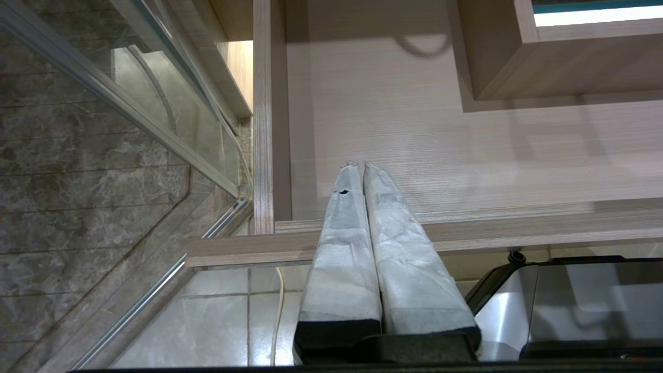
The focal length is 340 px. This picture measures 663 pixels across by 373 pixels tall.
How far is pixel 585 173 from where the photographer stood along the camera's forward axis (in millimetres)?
429

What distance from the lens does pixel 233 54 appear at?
0.56m

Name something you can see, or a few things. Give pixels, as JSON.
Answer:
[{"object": "white cord", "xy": [279, 311]}]

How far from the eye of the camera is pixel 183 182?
67.6cm

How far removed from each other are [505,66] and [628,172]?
227mm

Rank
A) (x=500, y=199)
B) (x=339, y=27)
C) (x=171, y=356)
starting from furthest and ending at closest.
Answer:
1. (x=171, y=356)
2. (x=339, y=27)
3. (x=500, y=199)

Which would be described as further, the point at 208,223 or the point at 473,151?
the point at 208,223

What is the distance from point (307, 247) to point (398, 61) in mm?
343

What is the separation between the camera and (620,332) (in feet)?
1.30

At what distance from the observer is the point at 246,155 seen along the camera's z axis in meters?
0.66

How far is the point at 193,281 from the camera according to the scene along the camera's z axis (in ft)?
2.11

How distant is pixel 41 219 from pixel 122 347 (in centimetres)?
30.3

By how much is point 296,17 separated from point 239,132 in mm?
270

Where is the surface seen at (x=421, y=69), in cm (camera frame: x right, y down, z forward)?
(12.1, -16.9, 45.5)

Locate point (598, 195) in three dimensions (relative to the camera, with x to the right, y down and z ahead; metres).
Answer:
(0.335, 0.001, 0.423)

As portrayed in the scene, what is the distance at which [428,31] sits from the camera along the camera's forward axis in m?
0.47

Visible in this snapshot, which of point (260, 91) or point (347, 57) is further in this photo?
point (347, 57)

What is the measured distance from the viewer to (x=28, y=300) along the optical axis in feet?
2.06
